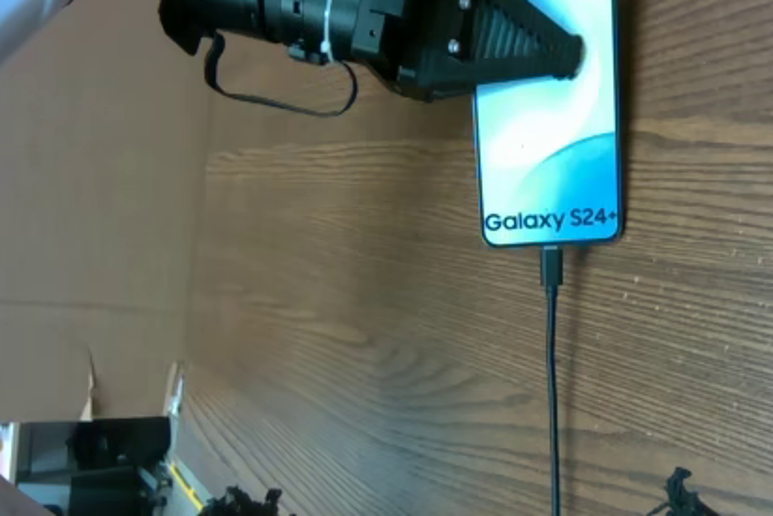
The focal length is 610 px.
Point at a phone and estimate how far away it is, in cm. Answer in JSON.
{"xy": [546, 119], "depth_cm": 32.0}
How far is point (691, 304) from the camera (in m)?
0.30
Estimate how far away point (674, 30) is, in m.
0.32
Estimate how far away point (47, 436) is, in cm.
282.6
